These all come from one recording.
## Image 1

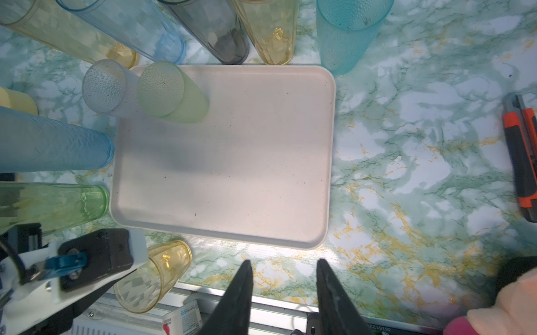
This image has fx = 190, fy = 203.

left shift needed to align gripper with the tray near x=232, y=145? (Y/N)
Y
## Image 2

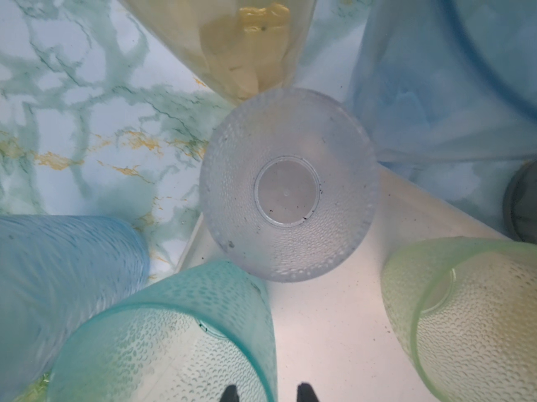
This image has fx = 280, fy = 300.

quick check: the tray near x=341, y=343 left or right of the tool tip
right
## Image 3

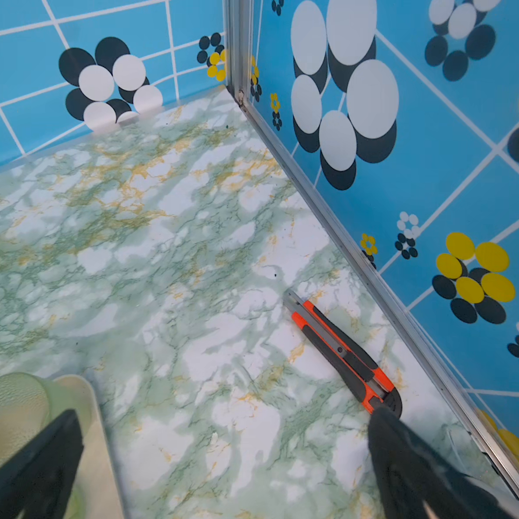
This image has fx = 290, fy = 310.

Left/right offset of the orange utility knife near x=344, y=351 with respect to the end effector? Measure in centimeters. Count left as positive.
-13.7
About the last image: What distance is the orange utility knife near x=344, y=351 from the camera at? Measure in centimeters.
33.1
